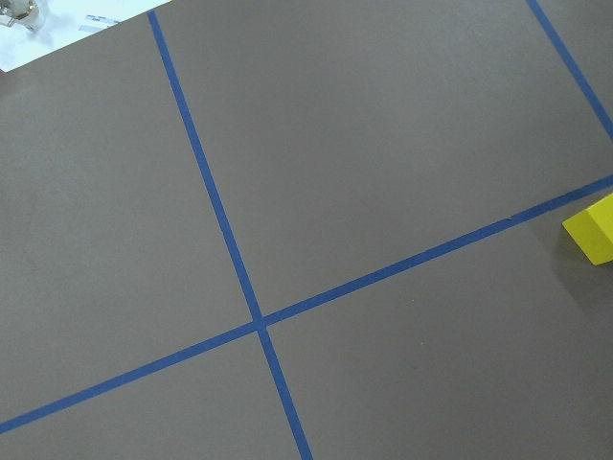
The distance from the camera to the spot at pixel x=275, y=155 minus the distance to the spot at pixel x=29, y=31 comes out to -14cm.
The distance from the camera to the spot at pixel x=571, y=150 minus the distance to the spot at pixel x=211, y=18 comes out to -8cm.
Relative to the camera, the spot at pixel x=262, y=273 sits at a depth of 46cm.
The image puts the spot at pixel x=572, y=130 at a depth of 45cm.
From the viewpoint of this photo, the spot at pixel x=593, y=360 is 41cm away.
